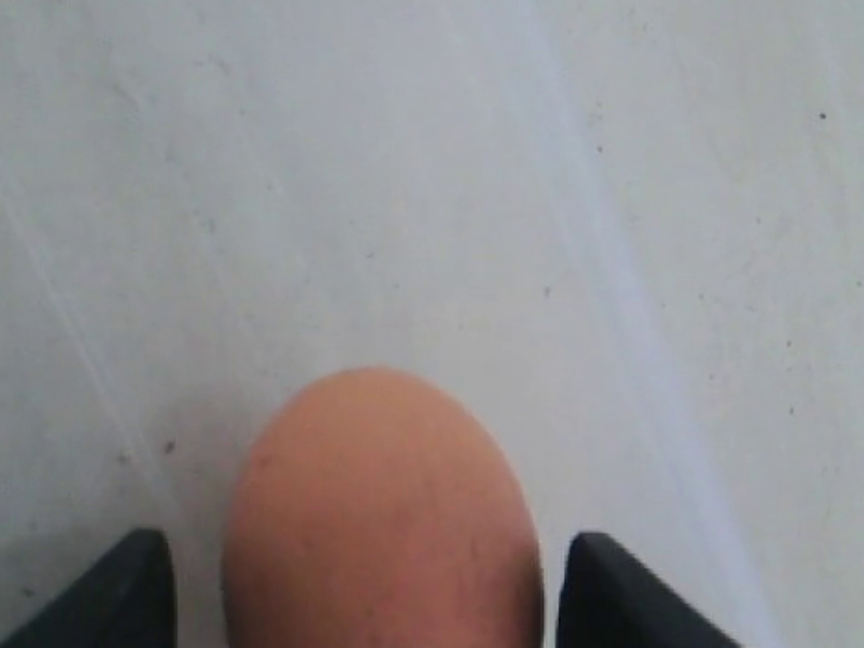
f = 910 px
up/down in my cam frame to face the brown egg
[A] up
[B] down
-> [A] up
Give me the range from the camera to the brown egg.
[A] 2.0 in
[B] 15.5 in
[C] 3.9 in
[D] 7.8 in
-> [C] 3.9 in
